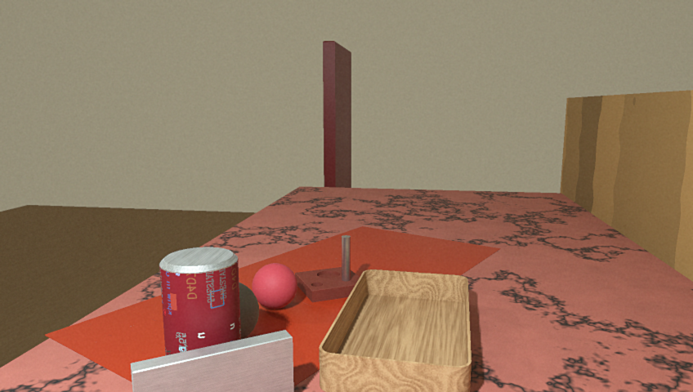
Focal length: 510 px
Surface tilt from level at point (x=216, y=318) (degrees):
90°
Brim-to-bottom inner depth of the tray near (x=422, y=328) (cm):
3.5 centimeters
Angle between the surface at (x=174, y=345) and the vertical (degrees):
0°
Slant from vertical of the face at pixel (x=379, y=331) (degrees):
90°
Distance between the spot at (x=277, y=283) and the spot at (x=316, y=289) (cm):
6.8 centimeters
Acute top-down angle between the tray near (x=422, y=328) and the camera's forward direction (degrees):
12°
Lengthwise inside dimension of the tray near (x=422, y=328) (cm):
23.6 centimeters
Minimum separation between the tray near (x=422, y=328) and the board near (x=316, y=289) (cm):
0.7 centimeters
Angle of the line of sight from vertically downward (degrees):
80°
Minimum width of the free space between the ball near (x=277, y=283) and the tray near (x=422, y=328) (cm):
7.5 centimeters
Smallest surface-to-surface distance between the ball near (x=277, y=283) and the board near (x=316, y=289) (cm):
2.2 centimeters
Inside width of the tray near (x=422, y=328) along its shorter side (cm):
12.9 centimeters
